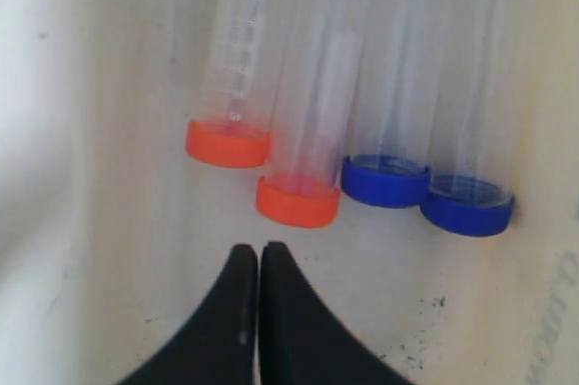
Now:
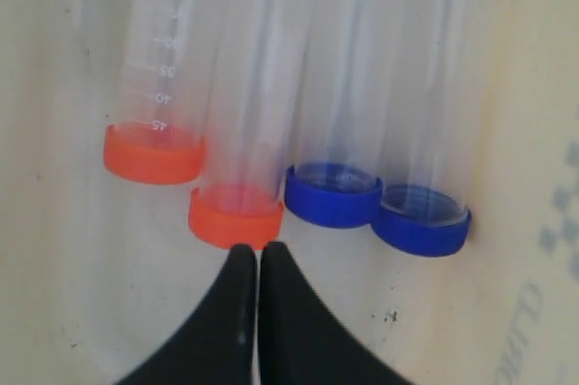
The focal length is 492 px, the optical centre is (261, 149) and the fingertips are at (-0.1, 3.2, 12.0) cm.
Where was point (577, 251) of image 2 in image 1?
out of view
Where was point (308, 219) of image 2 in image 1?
[361, 200]
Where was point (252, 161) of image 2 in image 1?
[312, 149]
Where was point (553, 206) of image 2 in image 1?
out of view
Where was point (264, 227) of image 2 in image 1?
[322, 208]
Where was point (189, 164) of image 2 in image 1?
[259, 150]
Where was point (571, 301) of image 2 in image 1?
out of view
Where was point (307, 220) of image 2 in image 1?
[361, 201]
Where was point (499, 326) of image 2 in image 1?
[540, 298]
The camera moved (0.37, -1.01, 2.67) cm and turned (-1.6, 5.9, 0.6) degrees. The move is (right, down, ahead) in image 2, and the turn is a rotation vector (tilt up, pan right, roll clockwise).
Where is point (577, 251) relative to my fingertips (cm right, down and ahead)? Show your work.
Same point in image 1: out of view, so can't triangulate
Depth ≈ 12.9 cm
Right of the camera = (x - centre x) × depth / focal length = (577 - 261) × 12.9 / 492 = 8.3 cm
Down from the camera = (y - centre y) × depth / focal length = (251 - 149) × 12.9 / 492 = 2.7 cm
From the fingertips = (right, down, depth) - fingertips = (8.3, 2.7, 12.9) - (-0.1, 3.2, 12.0) = (8.4, -0.5, 0.9) cm
Between the fingers? no
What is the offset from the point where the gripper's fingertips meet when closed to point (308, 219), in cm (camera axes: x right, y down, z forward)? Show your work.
Same point in image 1: (361, 200)
Lens distortion: small
Without the rotation = (361, 200) rotated by (1.6, -5.9, -0.6) degrees = (309, 185)
Shift in y = 185 - 219 = -34 px
Pixels from centre = 185 - 149 = 36 px
Depth = (focal length × move down - pixels from centre × move ahead) / shift = (492 × (-1.01) - 36 × 2.67) / (-34) = (-496.92 - 96.12) / (-34) = -593.04 / (-34) = 17.4 cm
Right of the camera = (x - centre x) × depth / focal length = (308 - 261) × 17.4 / 492 = 1.7 cm
Down from the camera = (y - centre y) × depth / focal length = (219 - 149) × 17.4 / 492 = 2.5 cm
From the fingertips = (right, down, depth) - fingertips = (1.7, 2.5, 17.4) - (-0.1, 3.2, 12.0) = (1.8, -0.7, 5.4) cm
Between the fingers? no
